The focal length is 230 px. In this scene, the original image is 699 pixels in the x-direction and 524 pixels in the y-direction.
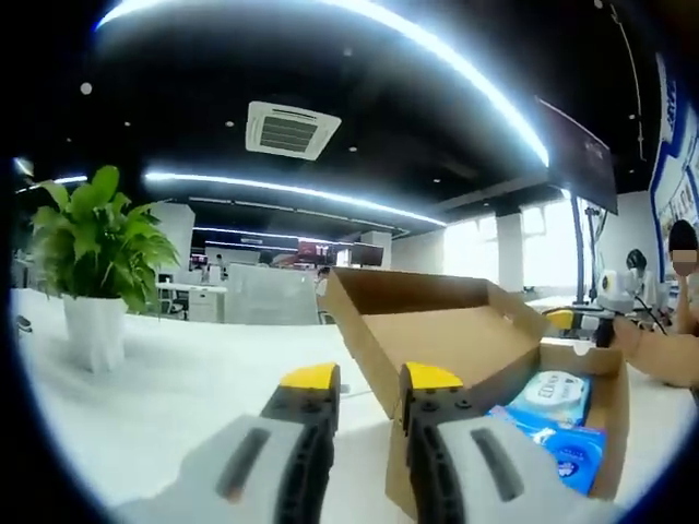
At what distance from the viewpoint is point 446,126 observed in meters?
2.18

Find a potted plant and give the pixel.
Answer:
(93, 257)

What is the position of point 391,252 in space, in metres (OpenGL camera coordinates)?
(0.723, 0.348, -6.400)

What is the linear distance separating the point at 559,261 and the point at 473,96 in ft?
11.04

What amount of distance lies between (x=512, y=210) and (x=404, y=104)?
3.49 metres

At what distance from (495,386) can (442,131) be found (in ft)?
9.25

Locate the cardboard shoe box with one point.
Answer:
(607, 420)

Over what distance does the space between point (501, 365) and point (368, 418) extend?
0.18 metres

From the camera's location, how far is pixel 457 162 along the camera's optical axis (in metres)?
2.94

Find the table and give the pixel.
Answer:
[164,393]

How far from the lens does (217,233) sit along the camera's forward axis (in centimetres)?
485.9

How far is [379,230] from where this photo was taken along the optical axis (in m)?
5.95

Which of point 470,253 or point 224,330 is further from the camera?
point 470,253

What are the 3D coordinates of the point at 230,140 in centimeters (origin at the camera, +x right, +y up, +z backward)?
(-165.7, 153.7, -216.4)

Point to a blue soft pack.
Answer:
(559, 450)

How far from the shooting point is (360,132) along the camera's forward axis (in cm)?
237.7

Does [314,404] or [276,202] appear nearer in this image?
[314,404]

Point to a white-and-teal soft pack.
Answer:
(553, 395)

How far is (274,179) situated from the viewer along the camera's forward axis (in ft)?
10.96

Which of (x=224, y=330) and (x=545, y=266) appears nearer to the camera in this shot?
(x=224, y=330)

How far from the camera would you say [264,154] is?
102.88 inches

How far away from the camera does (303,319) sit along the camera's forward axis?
41.53 inches
